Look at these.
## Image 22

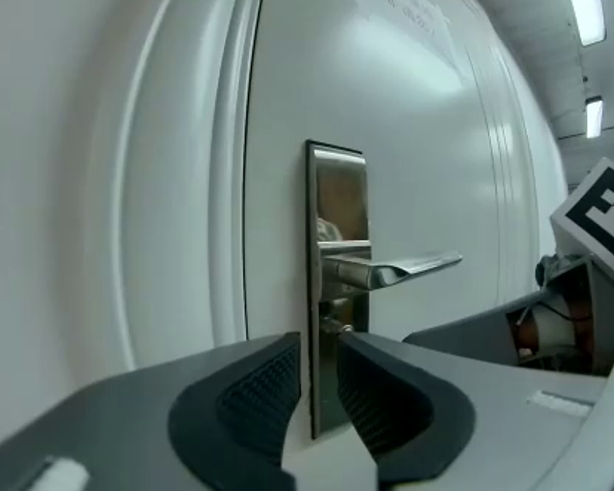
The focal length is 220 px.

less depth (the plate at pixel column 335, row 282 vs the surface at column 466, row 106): the plate at pixel column 335, row 282
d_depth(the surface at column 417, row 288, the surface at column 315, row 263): 7.7 cm
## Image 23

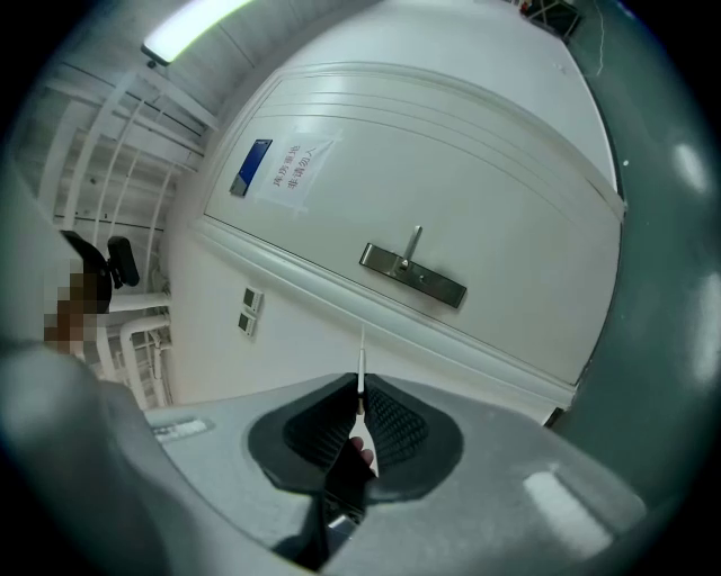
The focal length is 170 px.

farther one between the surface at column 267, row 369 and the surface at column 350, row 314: the surface at column 267, row 369
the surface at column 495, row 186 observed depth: 42.0 cm
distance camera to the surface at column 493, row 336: 45.7 cm
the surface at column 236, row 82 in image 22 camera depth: 16.4 cm
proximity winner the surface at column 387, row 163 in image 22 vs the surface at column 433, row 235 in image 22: the surface at column 387, row 163 in image 22
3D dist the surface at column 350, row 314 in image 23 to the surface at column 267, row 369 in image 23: 43.9 cm
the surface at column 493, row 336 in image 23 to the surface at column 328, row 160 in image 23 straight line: 81.0 cm
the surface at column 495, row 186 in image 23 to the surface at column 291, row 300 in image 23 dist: 78.2 cm
